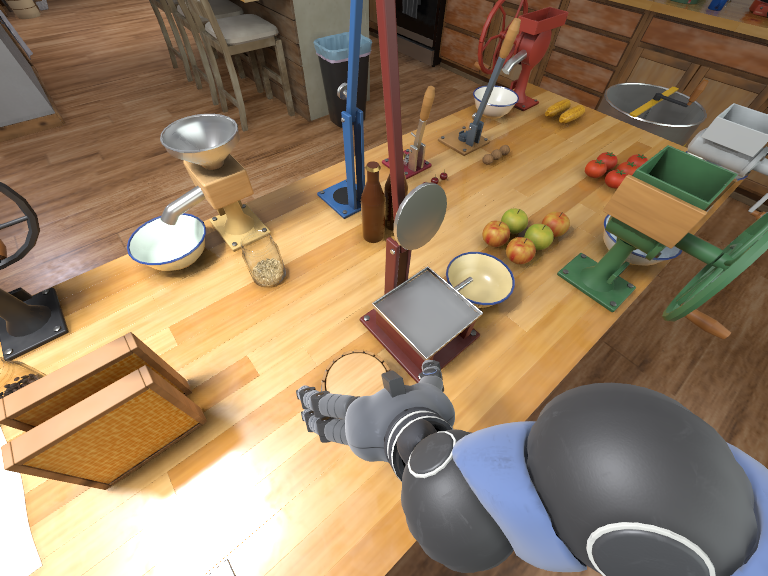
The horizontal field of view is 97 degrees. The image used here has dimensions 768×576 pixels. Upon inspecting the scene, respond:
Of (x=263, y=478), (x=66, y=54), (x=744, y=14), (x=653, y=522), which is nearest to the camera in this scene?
(x=653, y=522)

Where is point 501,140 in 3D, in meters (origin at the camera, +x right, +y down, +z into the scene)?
(0.429, -0.538, 1.231)

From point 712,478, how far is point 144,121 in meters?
3.876

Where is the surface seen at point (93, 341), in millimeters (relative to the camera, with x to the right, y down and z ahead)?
(-611, 113, 710)

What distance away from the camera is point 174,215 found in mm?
769

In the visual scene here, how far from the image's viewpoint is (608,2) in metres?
2.406

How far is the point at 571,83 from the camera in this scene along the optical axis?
284.1cm

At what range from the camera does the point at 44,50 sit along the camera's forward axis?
3.830m

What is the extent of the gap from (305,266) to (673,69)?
2998mm

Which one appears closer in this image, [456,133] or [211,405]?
[211,405]

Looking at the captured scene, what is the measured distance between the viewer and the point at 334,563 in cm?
50.0

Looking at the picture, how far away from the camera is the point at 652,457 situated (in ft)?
0.442

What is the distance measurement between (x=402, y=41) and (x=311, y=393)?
4503 mm

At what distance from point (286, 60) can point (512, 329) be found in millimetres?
2992

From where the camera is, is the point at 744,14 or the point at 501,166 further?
the point at 744,14

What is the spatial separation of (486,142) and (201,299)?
104.4 centimetres

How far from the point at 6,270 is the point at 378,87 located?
3.230m

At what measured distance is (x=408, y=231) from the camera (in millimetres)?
521

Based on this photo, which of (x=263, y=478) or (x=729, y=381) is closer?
(x=263, y=478)

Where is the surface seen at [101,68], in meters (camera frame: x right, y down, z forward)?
(-2.989, -2.322, 3.571)

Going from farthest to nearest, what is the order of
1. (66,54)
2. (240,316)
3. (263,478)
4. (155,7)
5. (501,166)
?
1. (66,54)
2. (155,7)
3. (501,166)
4. (240,316)
5. (263,478)

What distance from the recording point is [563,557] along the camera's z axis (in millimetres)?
156

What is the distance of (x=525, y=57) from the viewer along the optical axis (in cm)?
125.0
